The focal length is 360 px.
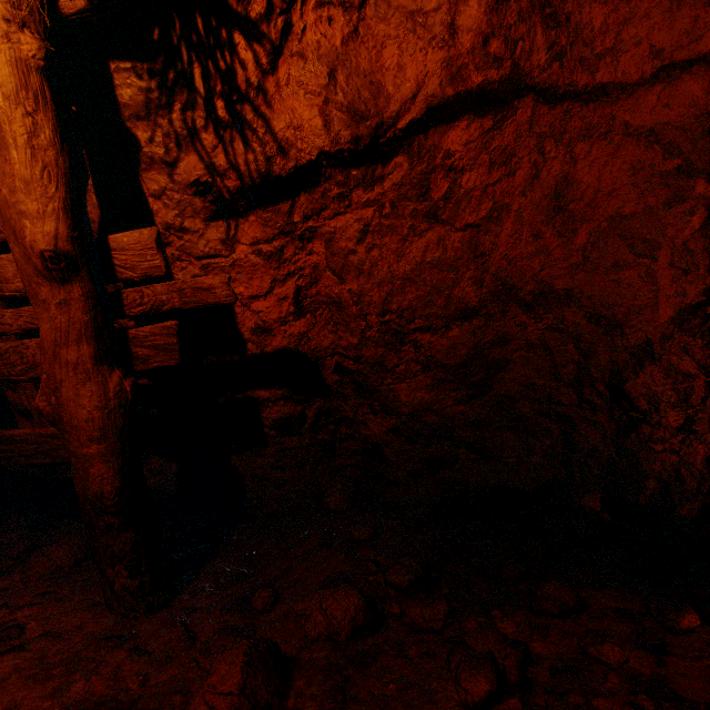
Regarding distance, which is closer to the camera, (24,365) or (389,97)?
(389,97)

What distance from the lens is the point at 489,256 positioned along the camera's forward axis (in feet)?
6.87

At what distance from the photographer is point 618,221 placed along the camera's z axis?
204cm

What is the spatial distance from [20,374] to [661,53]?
3.91 m

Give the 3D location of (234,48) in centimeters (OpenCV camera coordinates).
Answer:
(-62, -157, 182)

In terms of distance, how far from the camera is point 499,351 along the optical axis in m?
2.36

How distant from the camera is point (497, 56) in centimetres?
177

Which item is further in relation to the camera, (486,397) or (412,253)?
(486,397)

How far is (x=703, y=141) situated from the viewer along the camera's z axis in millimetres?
1831

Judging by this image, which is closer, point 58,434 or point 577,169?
point 577,169

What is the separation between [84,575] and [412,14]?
12.3 ft

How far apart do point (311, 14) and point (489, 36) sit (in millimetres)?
882

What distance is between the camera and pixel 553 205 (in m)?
2.04

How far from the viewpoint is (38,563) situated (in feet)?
7.72

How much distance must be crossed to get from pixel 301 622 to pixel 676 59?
3.42 metres

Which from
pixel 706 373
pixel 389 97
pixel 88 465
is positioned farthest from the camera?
pixel 706 373

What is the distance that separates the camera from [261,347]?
2.47m

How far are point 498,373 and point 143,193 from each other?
8.40ft

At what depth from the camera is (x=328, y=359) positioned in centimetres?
256

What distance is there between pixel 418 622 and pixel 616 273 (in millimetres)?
2200

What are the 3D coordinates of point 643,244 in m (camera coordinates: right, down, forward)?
(1.67, -0.64, 2.05)

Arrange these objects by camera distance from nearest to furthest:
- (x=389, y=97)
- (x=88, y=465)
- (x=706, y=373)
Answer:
(x=88, y=465)
(x=389, y=97)
(x=706, y=373)

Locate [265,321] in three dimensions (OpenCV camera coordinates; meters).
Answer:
(-0.60, -0.23, 2.38)
